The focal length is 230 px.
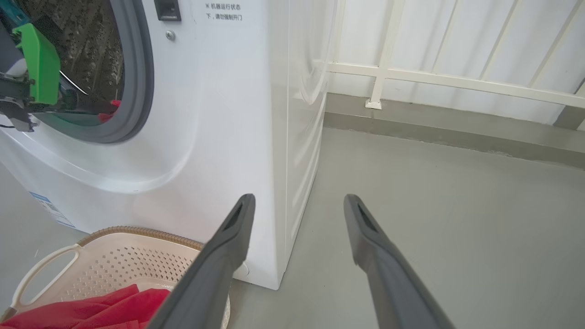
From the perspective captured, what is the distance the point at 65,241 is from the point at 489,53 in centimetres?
154.5

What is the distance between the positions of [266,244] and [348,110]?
33.14 inches

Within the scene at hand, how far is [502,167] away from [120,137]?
116.9 cm

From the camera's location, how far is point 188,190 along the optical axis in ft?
1.013

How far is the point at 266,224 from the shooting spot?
0.310m

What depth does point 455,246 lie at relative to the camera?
1.829 ft

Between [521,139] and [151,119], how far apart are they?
1.250 meters

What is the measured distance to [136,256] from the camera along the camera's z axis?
1.440 feet

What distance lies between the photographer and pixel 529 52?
2.686 feet

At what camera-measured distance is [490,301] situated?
1.482 feet

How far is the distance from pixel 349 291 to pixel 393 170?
1.622ft

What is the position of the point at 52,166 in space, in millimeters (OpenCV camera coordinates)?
(-415, -30, 376)

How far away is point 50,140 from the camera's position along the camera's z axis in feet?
1.183

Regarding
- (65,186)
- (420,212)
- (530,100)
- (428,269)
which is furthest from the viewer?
(530,100)

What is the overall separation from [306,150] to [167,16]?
0.303 m

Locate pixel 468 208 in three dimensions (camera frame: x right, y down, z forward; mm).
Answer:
(537, 75, 662)

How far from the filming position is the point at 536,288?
47.1 centimetres

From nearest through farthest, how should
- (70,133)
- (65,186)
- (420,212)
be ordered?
(70,133) → (65,186) → (420,212)

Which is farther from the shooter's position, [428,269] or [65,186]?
[428,269]

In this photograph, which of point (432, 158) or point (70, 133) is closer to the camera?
point (70, 133)

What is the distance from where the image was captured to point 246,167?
25.5 cm

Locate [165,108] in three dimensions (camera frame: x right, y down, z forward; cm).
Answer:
(-14.5, -8.7, 25.8)

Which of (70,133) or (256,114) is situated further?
(70,133)
